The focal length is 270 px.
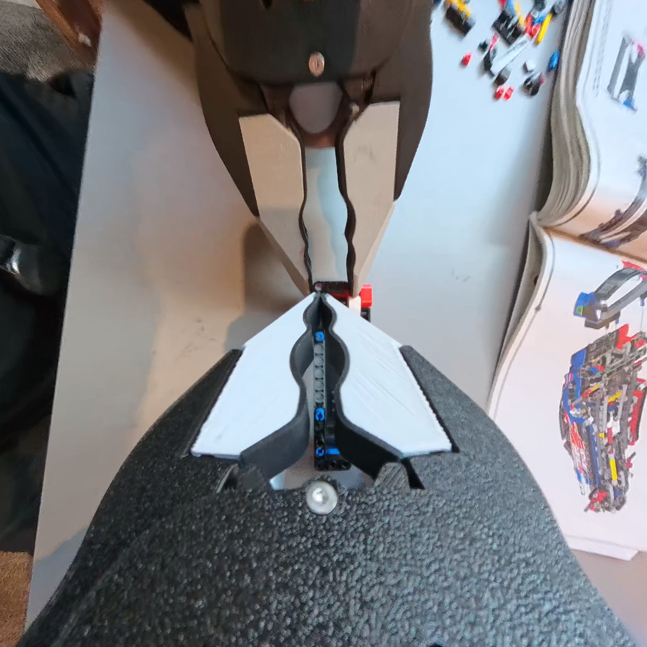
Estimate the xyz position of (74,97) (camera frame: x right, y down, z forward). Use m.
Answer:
(-0.254, -0.230, 0.276)

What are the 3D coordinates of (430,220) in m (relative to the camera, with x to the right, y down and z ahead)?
(0.086, -0.083, 0.218)

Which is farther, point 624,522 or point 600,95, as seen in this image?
point 624,522

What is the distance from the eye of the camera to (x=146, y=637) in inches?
1.44

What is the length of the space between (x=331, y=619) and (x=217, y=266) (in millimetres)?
188

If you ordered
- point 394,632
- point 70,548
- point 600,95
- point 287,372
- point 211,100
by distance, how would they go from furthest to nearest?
point 600,95
point 70,548
point 211,100
point 287,372
point 394,632

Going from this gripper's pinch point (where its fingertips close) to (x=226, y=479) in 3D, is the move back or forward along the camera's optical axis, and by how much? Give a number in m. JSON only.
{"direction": "back", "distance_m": 0.094}

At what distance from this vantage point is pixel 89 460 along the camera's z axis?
0.575 feet

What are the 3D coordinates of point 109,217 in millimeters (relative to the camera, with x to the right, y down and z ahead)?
(-141, -70, 179)

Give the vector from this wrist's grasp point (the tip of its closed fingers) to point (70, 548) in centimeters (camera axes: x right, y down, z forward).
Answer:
(-16.1, 15.7, 2.0)

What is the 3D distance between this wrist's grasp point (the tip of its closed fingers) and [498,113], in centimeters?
23.3

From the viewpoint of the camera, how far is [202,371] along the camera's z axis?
0.188m

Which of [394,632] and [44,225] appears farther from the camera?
[44,225]

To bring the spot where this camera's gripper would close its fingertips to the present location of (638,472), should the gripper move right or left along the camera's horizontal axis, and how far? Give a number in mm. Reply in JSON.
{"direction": "right", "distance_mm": 286}

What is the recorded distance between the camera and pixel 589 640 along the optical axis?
0.123 ft

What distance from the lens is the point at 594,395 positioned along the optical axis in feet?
0.768

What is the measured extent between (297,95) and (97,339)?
0.186 meters

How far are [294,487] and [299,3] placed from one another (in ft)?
0.830

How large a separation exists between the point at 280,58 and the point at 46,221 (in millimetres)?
188

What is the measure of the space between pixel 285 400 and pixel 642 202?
0.288m

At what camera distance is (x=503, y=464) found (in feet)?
0.201

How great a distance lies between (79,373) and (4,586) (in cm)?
112.8

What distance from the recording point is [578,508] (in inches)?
9.31

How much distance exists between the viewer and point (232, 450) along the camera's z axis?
0.064 meters

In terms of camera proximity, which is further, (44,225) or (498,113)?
(498,113)

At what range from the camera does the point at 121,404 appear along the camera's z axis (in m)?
0.179

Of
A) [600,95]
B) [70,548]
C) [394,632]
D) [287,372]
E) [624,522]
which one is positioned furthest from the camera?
[624,522]
